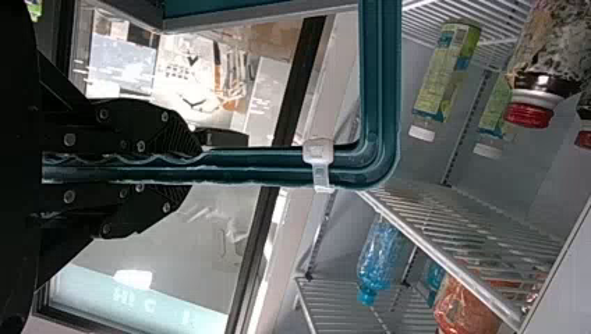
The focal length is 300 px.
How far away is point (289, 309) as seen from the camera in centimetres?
71.9

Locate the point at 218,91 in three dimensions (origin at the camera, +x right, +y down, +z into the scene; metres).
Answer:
(-0.166, -0.160, 0.643)

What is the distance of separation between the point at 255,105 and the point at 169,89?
19.2cm

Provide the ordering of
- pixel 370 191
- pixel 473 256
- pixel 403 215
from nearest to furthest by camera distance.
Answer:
pixel 473 256 → pixel 403 215 → pixel 370 191

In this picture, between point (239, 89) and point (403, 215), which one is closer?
point (403, 215)

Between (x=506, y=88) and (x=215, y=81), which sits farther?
(x=215, y=81)

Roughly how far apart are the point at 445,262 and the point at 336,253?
0.449m

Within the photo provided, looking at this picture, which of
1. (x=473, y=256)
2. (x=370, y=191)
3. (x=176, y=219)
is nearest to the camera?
(x=473, y=256)

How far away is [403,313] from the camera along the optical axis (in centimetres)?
73.4

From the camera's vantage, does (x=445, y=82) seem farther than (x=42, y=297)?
No

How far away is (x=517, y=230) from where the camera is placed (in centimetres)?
48.7

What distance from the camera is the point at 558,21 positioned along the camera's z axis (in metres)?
0.258

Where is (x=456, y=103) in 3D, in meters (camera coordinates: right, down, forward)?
(0.365, -0.142, 0.681)

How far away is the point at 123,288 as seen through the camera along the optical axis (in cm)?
74.9

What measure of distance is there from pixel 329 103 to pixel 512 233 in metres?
0.378

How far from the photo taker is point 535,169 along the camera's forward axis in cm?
56.1

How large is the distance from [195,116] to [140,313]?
52.6cm

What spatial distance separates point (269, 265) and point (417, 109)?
1.491 feet

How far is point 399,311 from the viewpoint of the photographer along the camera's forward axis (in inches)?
29.25

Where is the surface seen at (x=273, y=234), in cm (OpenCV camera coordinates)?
(-4.9, 15.5, 67.9)

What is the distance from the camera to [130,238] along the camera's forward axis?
0.718 m

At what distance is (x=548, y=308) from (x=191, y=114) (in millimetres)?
644

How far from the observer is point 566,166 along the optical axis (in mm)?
511
